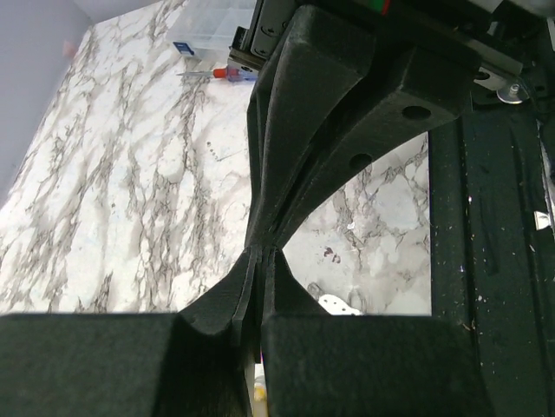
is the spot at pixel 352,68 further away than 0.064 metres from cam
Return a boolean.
True
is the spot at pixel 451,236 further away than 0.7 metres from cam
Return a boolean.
False
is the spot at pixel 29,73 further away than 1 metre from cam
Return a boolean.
False
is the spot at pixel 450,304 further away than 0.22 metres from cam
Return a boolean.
True
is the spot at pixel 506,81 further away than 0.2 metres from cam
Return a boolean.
False
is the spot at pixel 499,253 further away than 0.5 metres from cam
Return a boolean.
False
